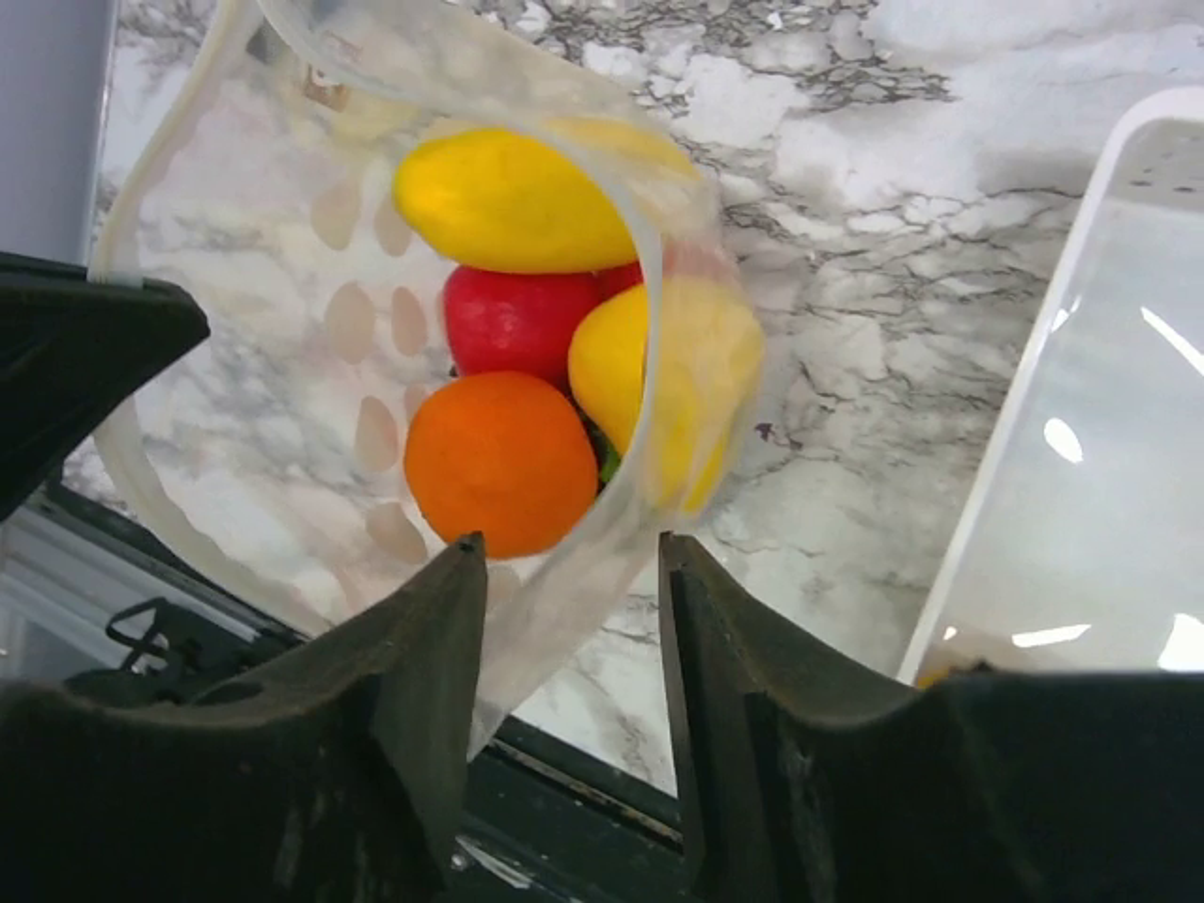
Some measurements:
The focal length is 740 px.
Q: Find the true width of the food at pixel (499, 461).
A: 69 mm.
